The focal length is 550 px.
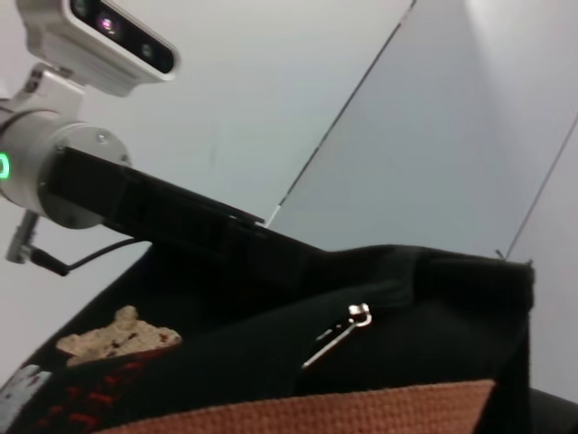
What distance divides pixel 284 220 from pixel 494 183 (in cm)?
33.9

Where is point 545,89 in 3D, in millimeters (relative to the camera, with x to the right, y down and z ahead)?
(364, -187, 800)

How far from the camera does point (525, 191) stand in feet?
2.364

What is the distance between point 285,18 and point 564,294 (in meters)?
0.566

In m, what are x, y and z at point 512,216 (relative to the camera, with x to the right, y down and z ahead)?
(0.280, -0.002, 0.708)

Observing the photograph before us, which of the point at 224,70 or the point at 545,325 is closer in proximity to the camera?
the point at 545,325

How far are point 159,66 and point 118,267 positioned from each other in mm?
461

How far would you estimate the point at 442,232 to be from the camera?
74.8 cm

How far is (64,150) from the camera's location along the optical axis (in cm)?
30.1

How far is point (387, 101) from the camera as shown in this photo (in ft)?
3.142

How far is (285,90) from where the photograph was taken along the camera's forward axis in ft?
2.925

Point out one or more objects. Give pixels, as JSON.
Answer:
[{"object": "shiny zipper", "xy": [348, 330]}]

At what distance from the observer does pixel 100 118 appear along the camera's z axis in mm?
705

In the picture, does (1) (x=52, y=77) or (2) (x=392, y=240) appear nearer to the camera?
(1) (x=52, y=77)

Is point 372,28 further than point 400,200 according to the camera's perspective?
Yes

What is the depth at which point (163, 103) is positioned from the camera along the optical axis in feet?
2.479

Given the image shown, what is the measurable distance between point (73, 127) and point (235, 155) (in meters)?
0.538

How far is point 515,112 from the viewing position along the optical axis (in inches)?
31.66
